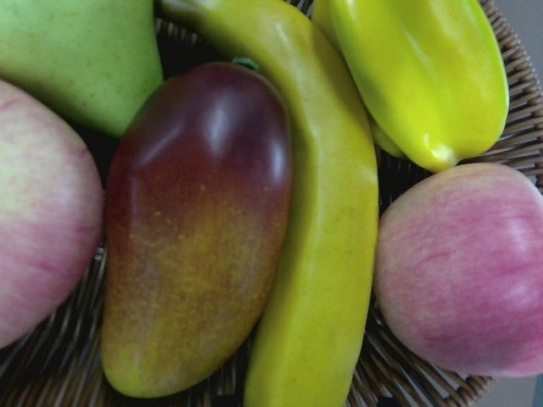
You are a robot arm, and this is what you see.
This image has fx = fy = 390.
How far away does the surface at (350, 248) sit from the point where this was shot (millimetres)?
About 139 mm
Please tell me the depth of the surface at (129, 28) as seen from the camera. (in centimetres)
About 12.3 cm
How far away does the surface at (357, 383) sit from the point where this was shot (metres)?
About 0.166 m
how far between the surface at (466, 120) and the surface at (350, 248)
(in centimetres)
About 6.3 cm
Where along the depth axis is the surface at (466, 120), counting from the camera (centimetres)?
About 14.3 cm
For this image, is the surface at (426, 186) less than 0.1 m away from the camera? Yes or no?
No
